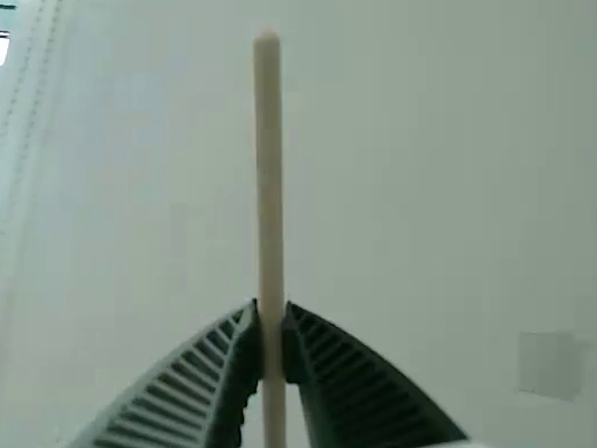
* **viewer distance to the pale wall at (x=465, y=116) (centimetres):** 48.1
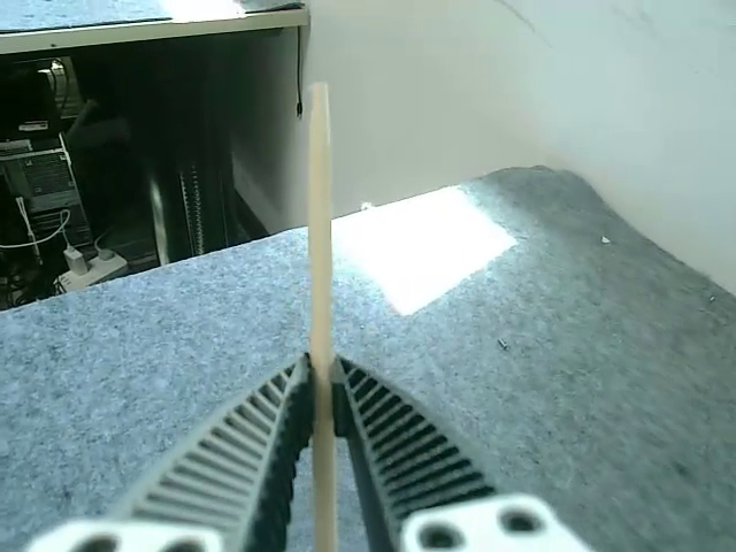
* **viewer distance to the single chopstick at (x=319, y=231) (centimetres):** 13.7
